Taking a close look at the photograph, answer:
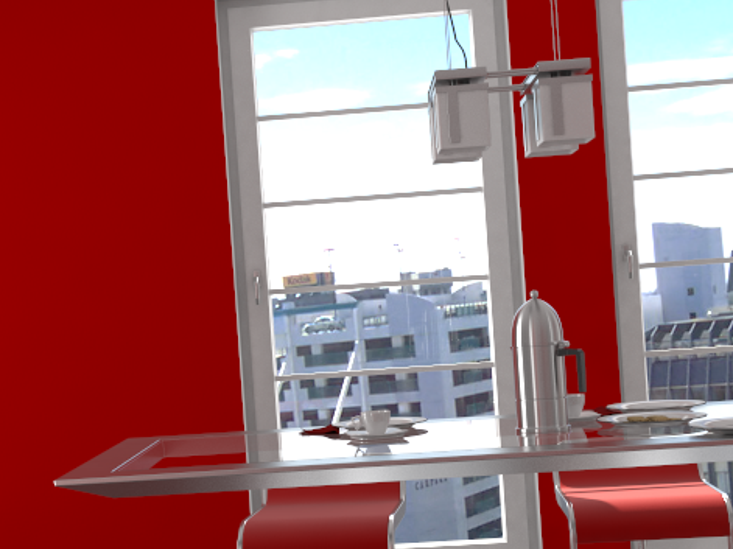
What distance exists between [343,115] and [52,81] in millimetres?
1033

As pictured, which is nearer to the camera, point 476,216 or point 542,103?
point 542,103

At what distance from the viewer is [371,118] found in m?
4.94

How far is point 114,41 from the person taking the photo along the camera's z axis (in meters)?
4.82

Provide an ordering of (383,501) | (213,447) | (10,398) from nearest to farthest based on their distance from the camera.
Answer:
1. (213,447)
2. (383,501)
3. (10,398)

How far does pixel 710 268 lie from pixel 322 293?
4.45 ft

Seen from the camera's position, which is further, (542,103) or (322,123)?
(322,123)

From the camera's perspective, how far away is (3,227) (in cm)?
480

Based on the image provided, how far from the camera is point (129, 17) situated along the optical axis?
15.8 feet

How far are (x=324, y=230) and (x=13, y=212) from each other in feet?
3.62

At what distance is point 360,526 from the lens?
3.48 meters

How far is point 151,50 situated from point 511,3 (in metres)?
1.25

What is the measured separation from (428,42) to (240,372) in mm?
1341

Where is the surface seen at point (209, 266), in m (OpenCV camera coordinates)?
(-0.55, -0.03, 4.80)

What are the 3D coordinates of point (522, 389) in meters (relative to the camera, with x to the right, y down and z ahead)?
(0.31, 0.23, 2.82)

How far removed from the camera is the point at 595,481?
384 cm

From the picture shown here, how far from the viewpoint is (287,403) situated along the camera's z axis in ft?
16.1

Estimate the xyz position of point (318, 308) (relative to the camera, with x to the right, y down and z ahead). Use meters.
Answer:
(-0.17, 0.12, 4.93)

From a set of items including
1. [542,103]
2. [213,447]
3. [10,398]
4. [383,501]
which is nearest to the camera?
[542,103]

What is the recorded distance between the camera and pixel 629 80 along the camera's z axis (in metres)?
4.95

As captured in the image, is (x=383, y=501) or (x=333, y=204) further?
(x=333, y=204)

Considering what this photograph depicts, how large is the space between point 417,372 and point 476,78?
7.49 feet

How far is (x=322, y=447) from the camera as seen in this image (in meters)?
2.78
